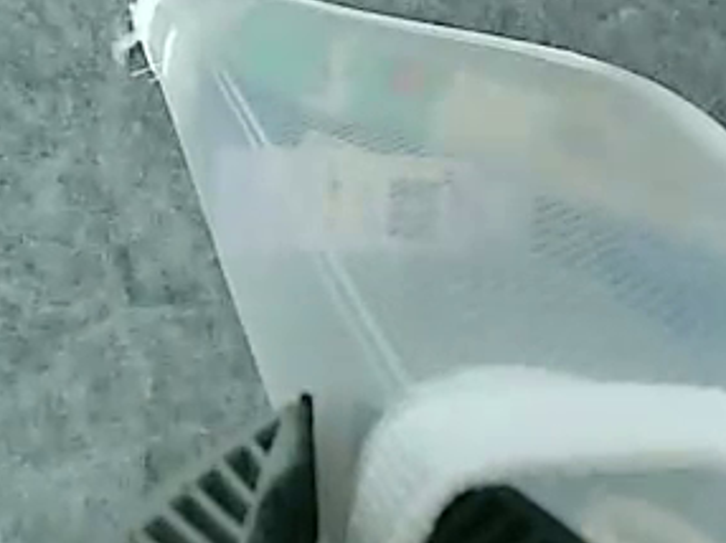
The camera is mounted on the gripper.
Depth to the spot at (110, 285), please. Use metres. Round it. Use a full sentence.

The z-distance from the camera to the spot at (110, 285) is 0.30 metres.

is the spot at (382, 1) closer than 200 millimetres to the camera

No

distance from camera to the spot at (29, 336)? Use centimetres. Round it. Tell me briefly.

The depth of the spot at (29, 336) is 29 centimetres.

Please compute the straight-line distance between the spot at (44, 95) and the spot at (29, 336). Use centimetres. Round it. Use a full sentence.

The direct distance between the spot at (44, 95) and the spot at (29, 336) works out to 6 centimetres.

